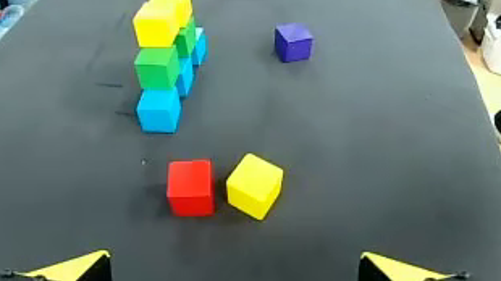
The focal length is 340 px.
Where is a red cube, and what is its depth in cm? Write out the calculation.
Pixel: (191, 186)
Endpoints: (190, 162), (190, 215)
Size in pixels = 215 - 162 = 53 px
Real size ≈ 4.0 cm
Depth = focal length · real size / size in pixels = 340 · 4.0 / 53 = 25.7 cm
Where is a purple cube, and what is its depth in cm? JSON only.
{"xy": [291, 36], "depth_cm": 34.4}
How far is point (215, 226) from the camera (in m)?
0.247
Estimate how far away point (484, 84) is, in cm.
143.0
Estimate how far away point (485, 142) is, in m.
0.282
